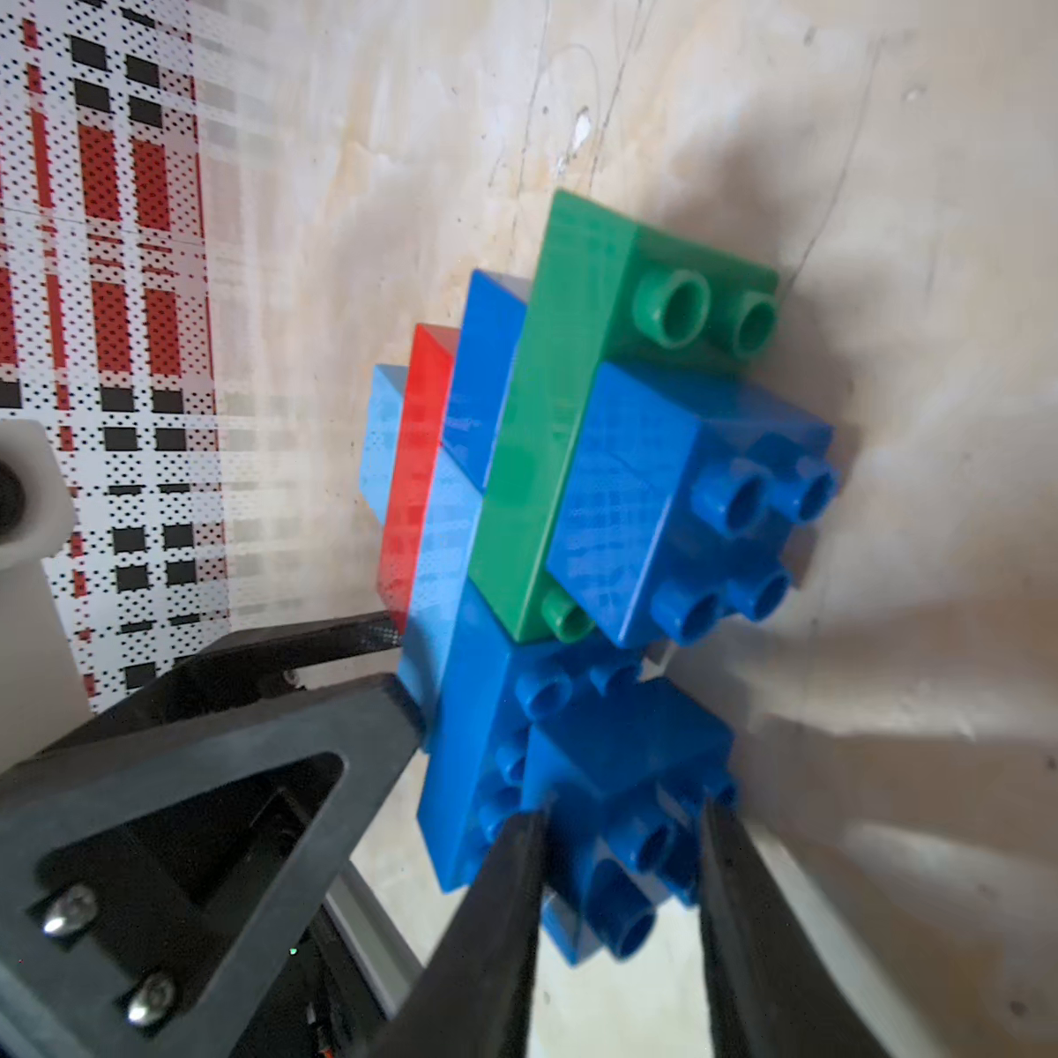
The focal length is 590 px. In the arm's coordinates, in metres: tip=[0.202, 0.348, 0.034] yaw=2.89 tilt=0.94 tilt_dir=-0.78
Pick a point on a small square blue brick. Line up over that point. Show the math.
Small square blue brick: pixel (619, 755)
Going straight down, the gripper lands at: (618, 858)
Offset right in the picture ≈ 0.003 m
Offset up in the picture ≈ 0.017 m
Picture right, in the arm's axes = (cos(yaw), sin(yaw)) = (cos(2.89), sin(2.89)) = (-0.969, 0.249)
Picture up, in the arm's axes = (-sin(yaw), cos(yaw)) = (-0.249, -0.969)
Move = offset right × picture right + offset up × picture up = 0.003 × (-0.969, 0.249) + 0.017 × (-0.249, -0.969) = (-0.007, -0.016) m
New position = tip + move = (0.202, 0.348) + (-0.007, -0.016) = (0.195, 0.332) m
Distance to move = √((-0.007)² + (-0.016)²) = 0.017 m
Already lined up (within 0.02 m)? 0.017 < 0.02, so yes
